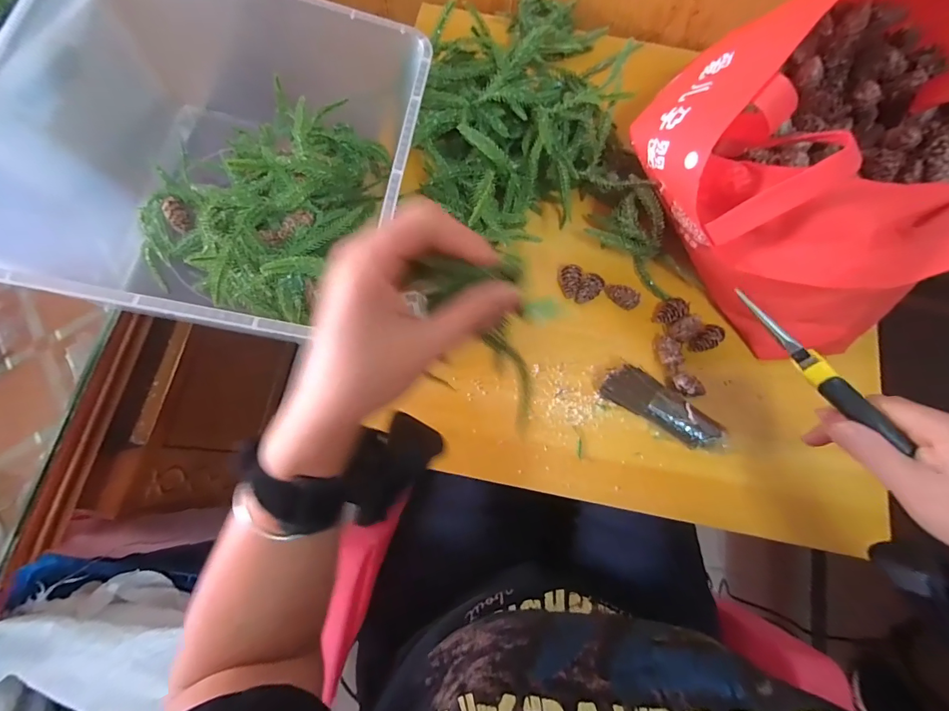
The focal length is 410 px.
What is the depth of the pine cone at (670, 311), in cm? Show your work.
Opposite edges: (652, 317), (689, 305)
Physical size ≈ 4.1 cm
Apparent size = √((689 − 652)² + (317 − 305)²) = 39 px
Depth = focal length × physical size / apparent size = 410 × 4.1 / 39 = 43.1 cm
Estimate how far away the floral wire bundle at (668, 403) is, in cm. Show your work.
Opposite edges: (606, 373), (722, 440)
Physical size ≈ 13.3 cm
Apparent size = √((722 − 606)² + (440 − 373)²) = 134 px
Depth = focal length × physical size / apparent size = 410 × 13.3 / 134 = 40.7 cm
